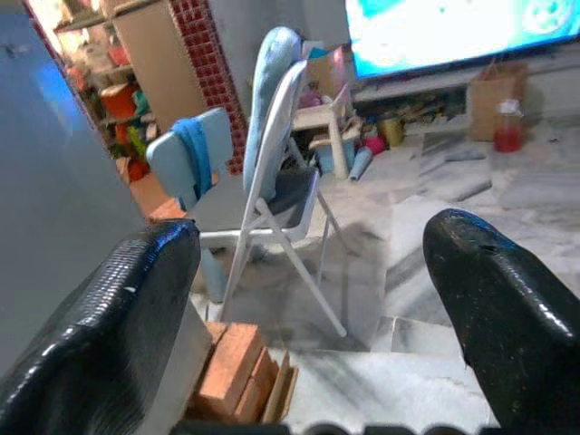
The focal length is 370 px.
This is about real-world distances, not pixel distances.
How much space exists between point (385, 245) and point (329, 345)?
48.1 centimetres

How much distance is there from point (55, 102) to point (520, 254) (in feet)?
2.242

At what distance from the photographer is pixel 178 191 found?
3.750 feet

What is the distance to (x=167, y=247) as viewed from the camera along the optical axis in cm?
7.8

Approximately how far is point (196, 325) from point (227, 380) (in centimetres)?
14.0

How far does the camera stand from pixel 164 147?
1060 mm

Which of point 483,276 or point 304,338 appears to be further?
point 304,338

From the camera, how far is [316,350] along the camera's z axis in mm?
1056

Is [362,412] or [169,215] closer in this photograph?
[362,412]

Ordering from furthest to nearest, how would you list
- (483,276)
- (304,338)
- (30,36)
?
1. (304,338)
2. (30,36)
3. (483,276)

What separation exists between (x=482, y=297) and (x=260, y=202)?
799 millimetres

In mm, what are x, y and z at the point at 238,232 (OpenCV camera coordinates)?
(-137, 41, 933)

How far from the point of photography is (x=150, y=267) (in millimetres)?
70

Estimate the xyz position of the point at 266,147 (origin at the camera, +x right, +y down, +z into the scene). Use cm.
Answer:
(-5.6, -14.7, 78.9)

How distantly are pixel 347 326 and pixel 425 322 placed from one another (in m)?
0.221

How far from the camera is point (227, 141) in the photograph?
1304mm

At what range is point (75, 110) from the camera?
620mm

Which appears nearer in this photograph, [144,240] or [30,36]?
[144,240]

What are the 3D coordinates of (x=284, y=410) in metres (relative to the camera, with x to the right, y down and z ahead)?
(-0.023, 0.484, 0.919)

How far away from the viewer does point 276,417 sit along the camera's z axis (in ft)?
2.946

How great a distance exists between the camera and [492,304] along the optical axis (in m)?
0.071

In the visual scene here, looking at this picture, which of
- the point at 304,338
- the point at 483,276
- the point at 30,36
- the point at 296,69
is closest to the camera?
the point at 483,276

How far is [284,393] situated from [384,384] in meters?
0.255
